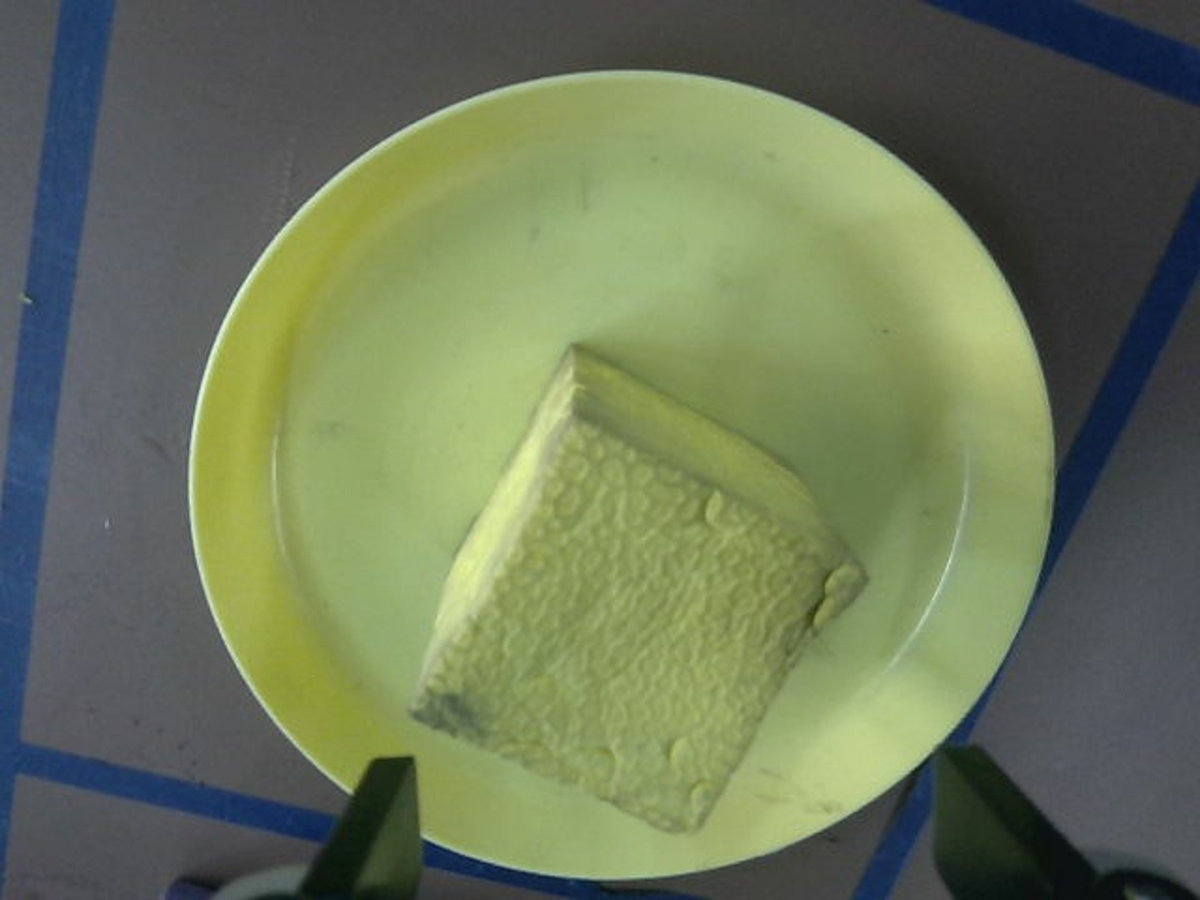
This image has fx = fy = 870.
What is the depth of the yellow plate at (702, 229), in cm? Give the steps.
Physical size ≈ 18.5 cm
Opposite edges: (192, 475), (1050, 475)
Size in pixels = 1050 − 192 = 858 px
Depth = focal length × physical size ÷ size in pixels = 870 × 18.5 ÷ 858 = 18.8 cm
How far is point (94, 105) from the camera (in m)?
0.176
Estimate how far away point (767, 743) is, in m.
0.217
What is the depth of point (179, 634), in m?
0.213
